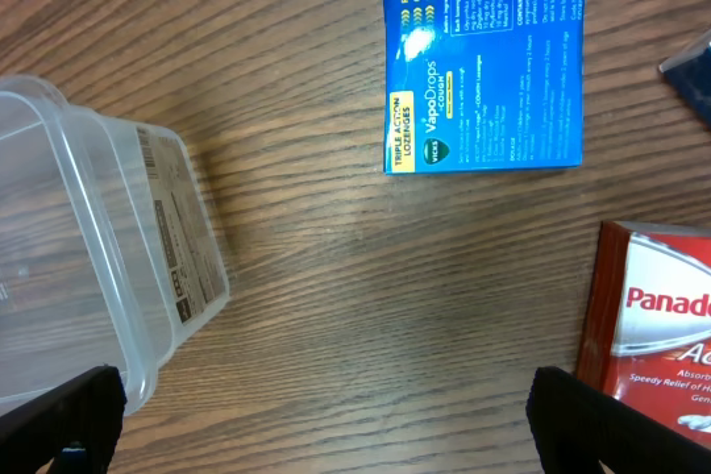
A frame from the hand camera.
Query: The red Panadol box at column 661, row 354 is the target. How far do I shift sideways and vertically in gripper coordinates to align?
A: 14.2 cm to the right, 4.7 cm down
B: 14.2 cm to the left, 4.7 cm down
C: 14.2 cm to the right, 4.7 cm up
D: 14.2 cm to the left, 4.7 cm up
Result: A
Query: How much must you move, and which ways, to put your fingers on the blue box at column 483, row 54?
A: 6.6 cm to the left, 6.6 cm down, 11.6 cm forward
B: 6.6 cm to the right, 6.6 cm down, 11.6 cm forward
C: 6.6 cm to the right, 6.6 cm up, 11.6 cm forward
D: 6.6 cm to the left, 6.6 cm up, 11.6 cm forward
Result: C
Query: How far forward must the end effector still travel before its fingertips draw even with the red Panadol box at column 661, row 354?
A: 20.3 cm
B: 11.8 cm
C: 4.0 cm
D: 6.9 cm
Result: D
